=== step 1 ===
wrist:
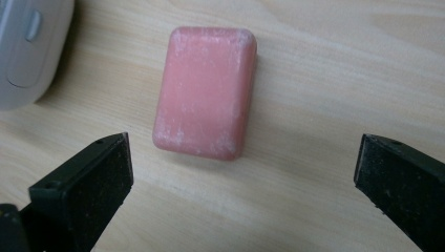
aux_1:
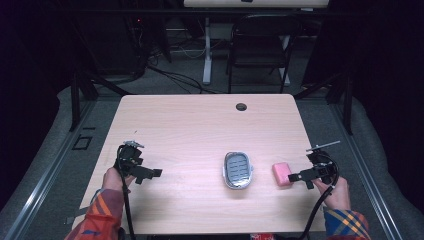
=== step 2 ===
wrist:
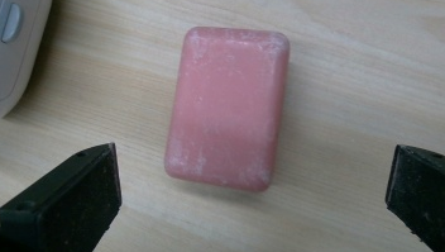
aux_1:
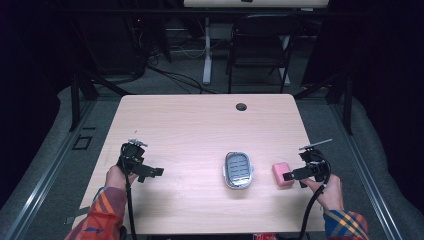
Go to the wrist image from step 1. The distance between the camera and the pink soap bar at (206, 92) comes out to 13.0 cm.
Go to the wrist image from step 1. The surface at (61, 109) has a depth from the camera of 19.4 cm.
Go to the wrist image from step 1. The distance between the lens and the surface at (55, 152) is 19.2 cm.
